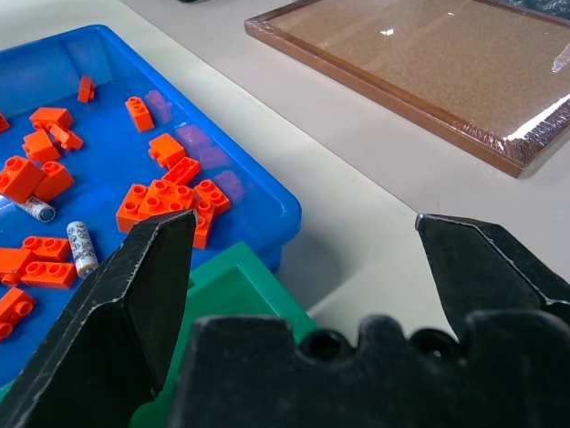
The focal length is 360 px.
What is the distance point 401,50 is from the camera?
1.356ft

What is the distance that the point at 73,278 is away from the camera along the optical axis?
23.7 centimetres

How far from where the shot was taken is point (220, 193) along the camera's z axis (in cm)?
26.8

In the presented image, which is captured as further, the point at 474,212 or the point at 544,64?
the point at 544,64

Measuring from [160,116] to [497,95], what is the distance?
0.328 metres

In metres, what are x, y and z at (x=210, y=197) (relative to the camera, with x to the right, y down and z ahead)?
(-0.055, -0.012, 0.267)

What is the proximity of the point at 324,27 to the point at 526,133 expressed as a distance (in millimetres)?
271

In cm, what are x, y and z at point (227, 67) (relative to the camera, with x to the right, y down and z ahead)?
(-6.8, -17.6, 42.8)

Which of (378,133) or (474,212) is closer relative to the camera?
(474,212)

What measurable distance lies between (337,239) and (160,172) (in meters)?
0.160

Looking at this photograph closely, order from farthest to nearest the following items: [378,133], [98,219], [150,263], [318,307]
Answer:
[378,133] → [98,219] → [318,307] → [150,263]

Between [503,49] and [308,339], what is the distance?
1.555 feet

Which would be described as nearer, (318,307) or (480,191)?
(318,307)

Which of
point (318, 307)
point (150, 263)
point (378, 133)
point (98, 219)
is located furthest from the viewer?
point (378, 133)

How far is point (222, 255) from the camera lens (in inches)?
6.67

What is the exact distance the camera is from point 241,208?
0.855 feet

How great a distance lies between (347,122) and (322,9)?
0.757ft

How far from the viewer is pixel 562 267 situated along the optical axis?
24.3 cm

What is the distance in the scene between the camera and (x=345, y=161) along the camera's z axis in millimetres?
321

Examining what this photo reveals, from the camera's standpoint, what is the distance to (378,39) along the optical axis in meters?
0.431

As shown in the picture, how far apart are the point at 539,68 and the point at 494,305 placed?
1.379 ft

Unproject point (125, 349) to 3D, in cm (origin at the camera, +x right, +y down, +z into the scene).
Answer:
(-2.7, 2.3, 6.1)

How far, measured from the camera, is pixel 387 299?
0.219 meters
